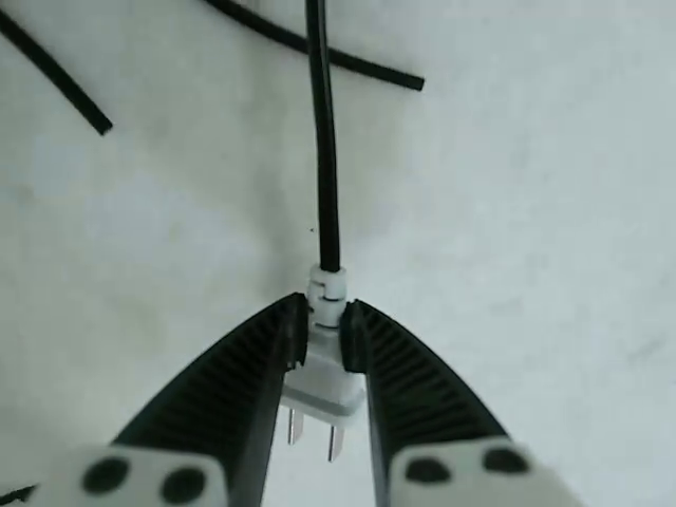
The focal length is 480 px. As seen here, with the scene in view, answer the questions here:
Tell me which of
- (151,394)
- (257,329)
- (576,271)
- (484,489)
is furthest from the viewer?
(151,394)

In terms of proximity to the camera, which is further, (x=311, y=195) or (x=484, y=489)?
(x=311, y=195)

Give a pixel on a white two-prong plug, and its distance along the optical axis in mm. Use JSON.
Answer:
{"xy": [318, 386], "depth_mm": 134}

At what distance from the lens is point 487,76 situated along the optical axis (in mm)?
115

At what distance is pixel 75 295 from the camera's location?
145 millimetres

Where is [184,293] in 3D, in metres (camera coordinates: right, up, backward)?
(-0.044, -0.014, -0.144)

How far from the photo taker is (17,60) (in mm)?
115

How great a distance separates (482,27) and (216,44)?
62mm

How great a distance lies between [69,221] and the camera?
134 mm

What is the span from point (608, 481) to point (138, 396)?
0.17 m

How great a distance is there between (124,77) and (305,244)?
6.2 cm

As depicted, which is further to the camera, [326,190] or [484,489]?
[326,190]

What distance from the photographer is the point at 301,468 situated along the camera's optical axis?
0.581 feet

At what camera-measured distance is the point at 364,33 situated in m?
0.11

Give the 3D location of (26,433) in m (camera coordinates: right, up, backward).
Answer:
(-0.110, -0.067, -0.172)

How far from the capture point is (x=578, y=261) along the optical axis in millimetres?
137

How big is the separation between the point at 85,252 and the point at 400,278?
9.1cm

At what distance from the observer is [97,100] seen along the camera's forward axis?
11.9 cm
